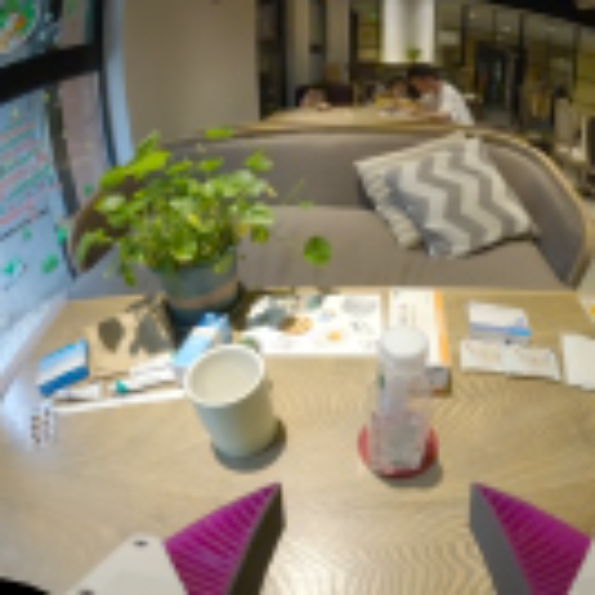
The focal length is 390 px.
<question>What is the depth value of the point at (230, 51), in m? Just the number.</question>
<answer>2.52</answer>
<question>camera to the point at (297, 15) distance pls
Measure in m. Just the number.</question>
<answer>3.78</answer>
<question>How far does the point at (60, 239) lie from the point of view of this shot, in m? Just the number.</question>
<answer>1.44</answer>
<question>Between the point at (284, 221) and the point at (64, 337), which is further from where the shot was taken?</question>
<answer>point at (284, 221)</answer>
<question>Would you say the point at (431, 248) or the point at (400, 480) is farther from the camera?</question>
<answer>point at (431, 248)</answer>
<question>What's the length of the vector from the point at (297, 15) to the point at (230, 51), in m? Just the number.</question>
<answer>2.01</answer>
